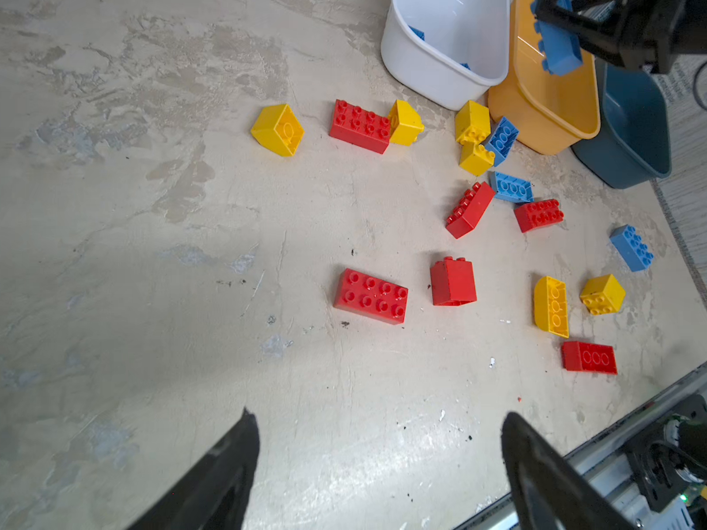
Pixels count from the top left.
If a horizontal line swept down the image from its top edge, which would it touch first, the red lego at column 359, row 126 or the glossy red brick at column 454, row 288? the red lego
To close up the packing gap between the gripper and the glossy red brick at column 454, row 288, which direction should the glossy red brick at column 454, row 288 be pushed, as seen from the camera, right or left? left
Rotate this image 180 degrees: would the red lego at column 359, row 126 then appear lower than the glossy red brick at column 454, row 288? yes
